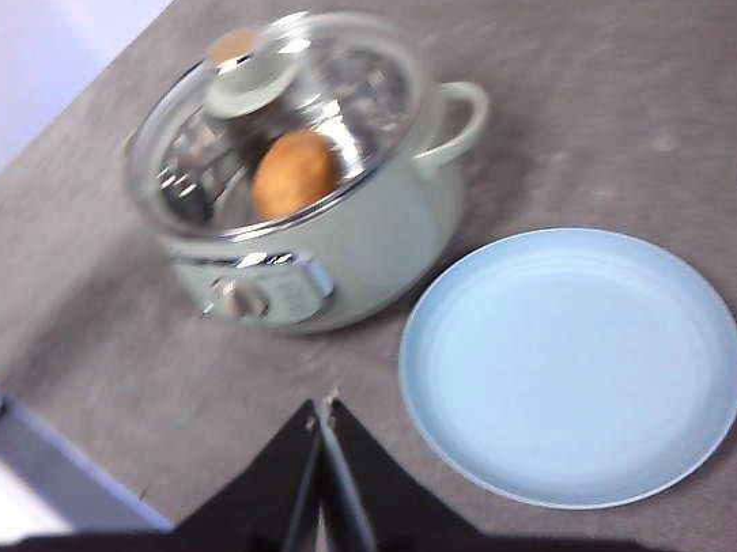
### Straight-line distance, gripper fingertips to the plate at (573,359)?
(A) 16.9 cm
(B) 31.6 cm
(B)

### Which is closest to the gripper fingers — the knob at (237,298) or the lid at (343,75)?
(A) the lid
(B) the knob
(B)

